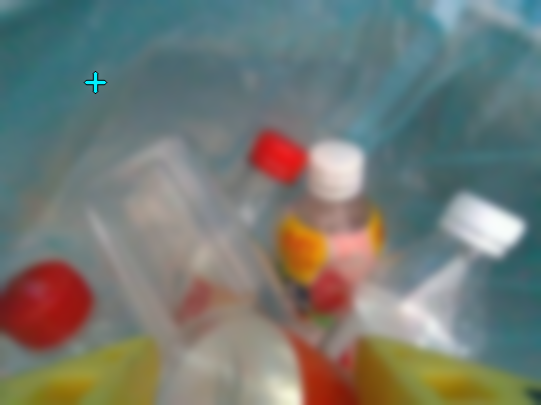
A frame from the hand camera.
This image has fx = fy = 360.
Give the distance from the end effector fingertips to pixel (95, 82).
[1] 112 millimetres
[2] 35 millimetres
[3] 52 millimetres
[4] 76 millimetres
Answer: [1] 112 millimetres
